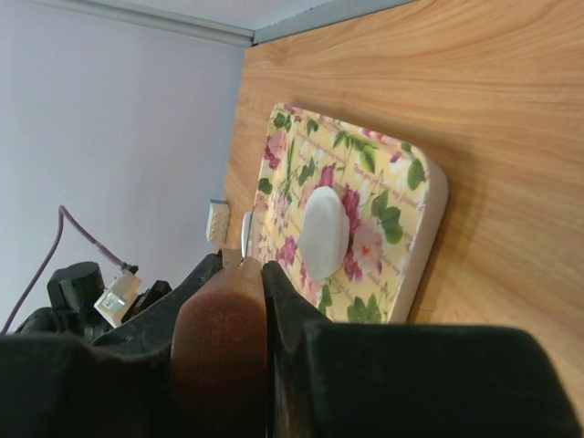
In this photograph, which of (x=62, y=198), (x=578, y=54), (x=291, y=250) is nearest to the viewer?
(x=578, y=54)

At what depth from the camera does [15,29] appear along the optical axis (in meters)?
0.643

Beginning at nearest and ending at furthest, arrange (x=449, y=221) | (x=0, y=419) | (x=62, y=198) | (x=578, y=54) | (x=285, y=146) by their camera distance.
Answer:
(x=0, y=419)
(x=578, y=54)
(x=449, y=221)
(x=285, y=146)
(x=62, y=198)

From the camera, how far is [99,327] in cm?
53.4

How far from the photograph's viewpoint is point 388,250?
0.225 metres

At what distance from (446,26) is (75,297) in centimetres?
53.2

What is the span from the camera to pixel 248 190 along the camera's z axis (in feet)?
1.910

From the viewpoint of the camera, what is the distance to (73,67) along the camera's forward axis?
2.262 feet

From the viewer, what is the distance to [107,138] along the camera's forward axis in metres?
0.748

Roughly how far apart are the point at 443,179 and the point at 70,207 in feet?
2.594

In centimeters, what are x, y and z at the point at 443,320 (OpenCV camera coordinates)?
(7.0, 4.7, 18.6)

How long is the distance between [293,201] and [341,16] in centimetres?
16.6

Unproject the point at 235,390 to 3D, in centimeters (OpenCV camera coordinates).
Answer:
(-1.1, 3.4, 7.7)

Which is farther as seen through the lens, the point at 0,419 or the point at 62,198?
the point at 62,198

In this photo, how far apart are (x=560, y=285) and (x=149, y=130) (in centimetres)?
76.1

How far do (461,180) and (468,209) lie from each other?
1.5cm

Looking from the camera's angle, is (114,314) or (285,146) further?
(114,314)

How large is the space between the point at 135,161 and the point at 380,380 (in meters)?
0.823

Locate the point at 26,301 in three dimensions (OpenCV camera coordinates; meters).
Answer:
(-0.585, 0.182, 0.809)

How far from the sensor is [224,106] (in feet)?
2.603

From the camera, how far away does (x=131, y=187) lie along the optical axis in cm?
79.6

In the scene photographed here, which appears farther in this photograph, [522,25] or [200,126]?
[200,126]

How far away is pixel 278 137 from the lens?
1.448 ft
